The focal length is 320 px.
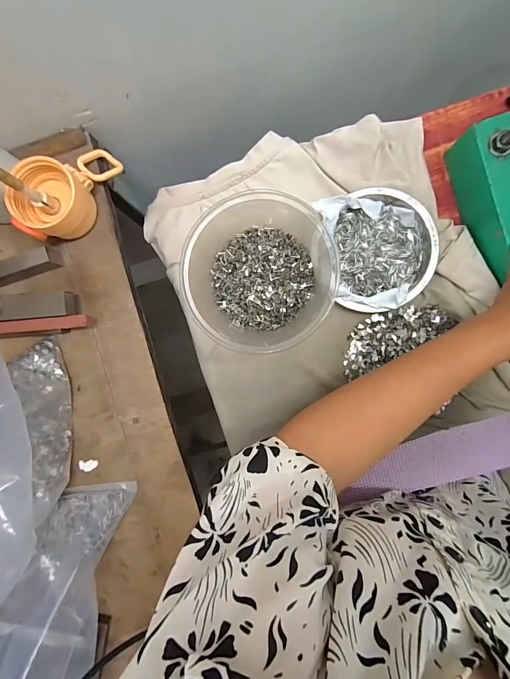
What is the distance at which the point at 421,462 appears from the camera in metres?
0.353

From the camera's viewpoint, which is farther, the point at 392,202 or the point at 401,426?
the point at 392,202

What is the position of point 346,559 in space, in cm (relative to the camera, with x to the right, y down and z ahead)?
(5.5, 13.2, 19.3)

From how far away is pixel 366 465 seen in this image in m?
0.253

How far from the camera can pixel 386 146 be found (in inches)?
13.08

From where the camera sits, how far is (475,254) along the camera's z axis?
0.315 meters

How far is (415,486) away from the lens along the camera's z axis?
13.99 inches

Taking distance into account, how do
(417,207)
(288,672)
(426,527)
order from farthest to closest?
1. (417,207)
2. (426,527)
3. (288,672)

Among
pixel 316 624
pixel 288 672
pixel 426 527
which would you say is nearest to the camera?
pixel 288 672

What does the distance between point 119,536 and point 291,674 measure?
27.6 cm

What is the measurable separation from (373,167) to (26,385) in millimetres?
424

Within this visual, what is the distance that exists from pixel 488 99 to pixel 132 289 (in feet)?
1.413

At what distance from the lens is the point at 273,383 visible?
35.2cm

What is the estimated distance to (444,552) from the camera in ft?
0.719

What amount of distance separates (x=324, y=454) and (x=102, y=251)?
0.974 feet

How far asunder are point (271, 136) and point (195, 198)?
0.106 m

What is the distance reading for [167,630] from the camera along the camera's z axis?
0.143 meters

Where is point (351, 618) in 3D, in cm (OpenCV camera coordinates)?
(4.8, 14.1, 16.2)

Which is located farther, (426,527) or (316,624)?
(426,527)

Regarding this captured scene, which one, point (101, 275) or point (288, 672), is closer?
point (288, 672)

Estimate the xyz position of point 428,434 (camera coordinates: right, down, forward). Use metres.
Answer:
(0.189, 0.103, 0.349)

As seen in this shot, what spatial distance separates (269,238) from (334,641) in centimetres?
30.5

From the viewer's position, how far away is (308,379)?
34.9 centimetres
